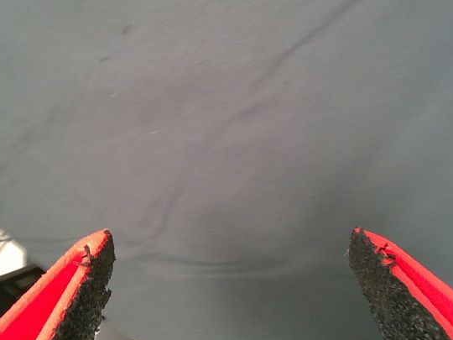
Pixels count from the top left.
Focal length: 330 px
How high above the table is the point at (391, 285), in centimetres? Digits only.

11.0

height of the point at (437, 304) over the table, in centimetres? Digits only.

12.0

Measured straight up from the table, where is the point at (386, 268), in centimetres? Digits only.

10.8

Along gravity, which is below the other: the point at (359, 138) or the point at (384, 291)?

point at (359, 138)

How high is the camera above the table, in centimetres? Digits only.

19.0

